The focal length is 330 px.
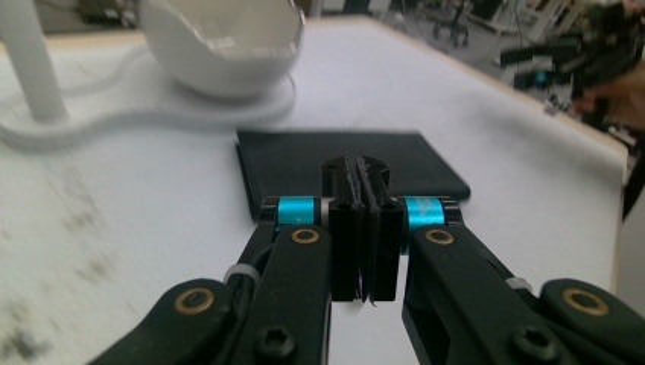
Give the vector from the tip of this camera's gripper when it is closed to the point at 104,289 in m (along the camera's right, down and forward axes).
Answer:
(-0.123, 0.048, 0.056)

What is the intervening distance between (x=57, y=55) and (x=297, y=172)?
26.8 cm

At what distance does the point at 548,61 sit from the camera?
43.9 cm

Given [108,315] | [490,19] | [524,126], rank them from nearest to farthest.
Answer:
[108,315] → [524,126] → [490,19]

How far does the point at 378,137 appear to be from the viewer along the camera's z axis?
318 millimetres

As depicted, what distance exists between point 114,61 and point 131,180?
174 millimetres

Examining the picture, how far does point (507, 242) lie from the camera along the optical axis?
276 millimetres

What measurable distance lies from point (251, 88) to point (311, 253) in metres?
0.245

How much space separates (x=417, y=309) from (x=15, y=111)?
295 mm

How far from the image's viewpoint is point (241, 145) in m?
0.264

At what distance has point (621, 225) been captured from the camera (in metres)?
0.357

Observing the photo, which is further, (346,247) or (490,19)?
(490,19)

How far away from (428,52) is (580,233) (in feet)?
1.474

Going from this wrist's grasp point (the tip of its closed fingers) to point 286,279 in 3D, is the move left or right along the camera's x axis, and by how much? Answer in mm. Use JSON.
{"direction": "left", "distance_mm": 16}

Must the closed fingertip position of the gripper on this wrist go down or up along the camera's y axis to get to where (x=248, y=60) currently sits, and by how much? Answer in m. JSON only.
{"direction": "up", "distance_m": 0.104}

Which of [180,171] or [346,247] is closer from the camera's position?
[346,247]

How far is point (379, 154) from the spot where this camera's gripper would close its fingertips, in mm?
190

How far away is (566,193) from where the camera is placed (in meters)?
0.363

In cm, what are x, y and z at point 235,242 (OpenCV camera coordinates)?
(-5.6, 3.8, 21.1)

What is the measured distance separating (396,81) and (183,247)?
15.35 inches

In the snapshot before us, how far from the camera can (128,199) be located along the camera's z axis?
21.5 centimetres

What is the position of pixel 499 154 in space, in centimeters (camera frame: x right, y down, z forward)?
(21.1, -3.4, 39.2)

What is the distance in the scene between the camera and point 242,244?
0.693ft

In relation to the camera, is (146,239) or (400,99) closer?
(146,239)

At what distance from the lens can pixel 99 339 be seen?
0.153 m

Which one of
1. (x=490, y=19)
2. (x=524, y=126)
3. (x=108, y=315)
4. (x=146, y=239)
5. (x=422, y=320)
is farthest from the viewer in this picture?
(x=490, y=19)

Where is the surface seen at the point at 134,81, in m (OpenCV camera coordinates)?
(-0.170, -0.091, 0.296)
